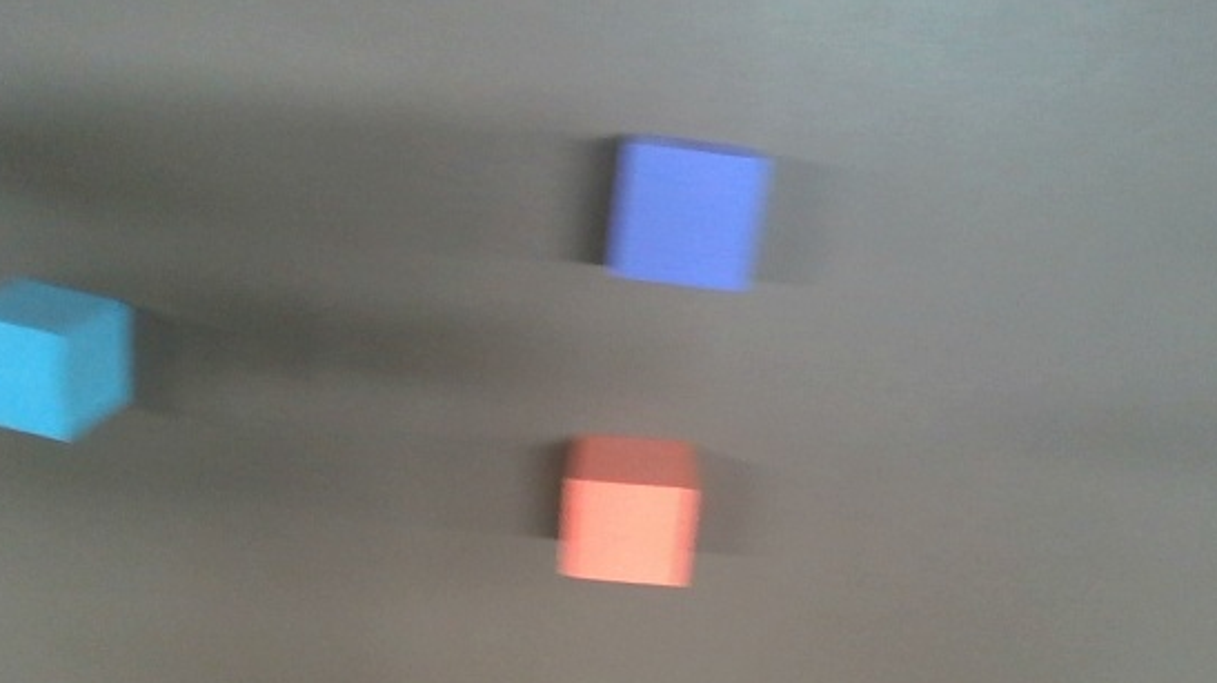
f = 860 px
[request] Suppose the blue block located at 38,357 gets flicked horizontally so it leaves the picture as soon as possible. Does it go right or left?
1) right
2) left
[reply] 2) left
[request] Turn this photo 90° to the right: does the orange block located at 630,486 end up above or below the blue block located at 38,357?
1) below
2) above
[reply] 1) below
